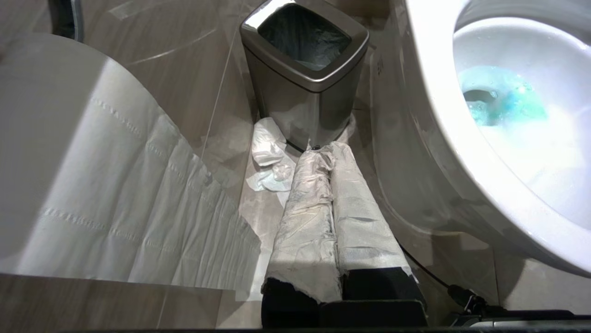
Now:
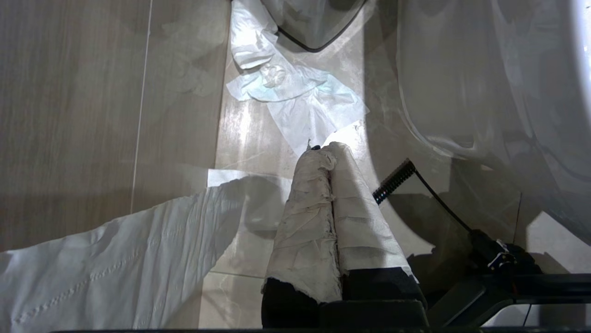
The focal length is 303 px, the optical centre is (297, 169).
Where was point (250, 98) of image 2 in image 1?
[264, 189]
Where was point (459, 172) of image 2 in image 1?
[437, 247]
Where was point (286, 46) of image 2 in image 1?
[292, 153]
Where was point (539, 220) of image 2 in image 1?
[518, 289]
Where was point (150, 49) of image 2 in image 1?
[208, 138]
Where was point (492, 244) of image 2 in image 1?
[466, 292]
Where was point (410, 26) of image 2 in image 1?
[379, 137]
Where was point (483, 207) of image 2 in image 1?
[464, 278]
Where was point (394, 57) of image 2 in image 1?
[372, 160]
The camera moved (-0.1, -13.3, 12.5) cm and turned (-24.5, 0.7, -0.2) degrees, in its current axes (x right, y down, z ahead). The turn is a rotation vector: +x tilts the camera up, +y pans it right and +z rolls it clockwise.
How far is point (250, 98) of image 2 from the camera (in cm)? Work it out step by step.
In image 1: (264, 189)
Lens distortion: small
With the camera's turn undone = (264, 189) rotated by (24.5, -0.7, 0.2) degrees = (258, 54)
Shift in y = 54 - 98 = -44 px
Pixels from centre = 54 - 169 = -115 px
Depth = (focal length * move down - pixels from centre * move ahead) / shift = (303 * (-13.3) - (-115) * 12.5) / (-44) = (-4029.9 - (-1437.5)) / (-44) = -2592.4 / (-44) = 58.9 cm
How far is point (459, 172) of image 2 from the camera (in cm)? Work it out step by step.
In image 1: (437, 247)
Lens distortion: small
With the camera's turn undone = (437, 247) rotated by (24.5, -0.7, 0.2) degrees = (430, 116)
Shift in y = 116 - 172 = -56 px
Pixels from centre = 116 - 169 = -53 px
Depth = (focal length * move down - pixels from centre * move ahead) / shift = (303 * (-13.3) - (-53) * 12.5) / (-56) = (-4029.9 - (-662.5)) / (-56) = -3367.4 / (-56) = 60.1 cm
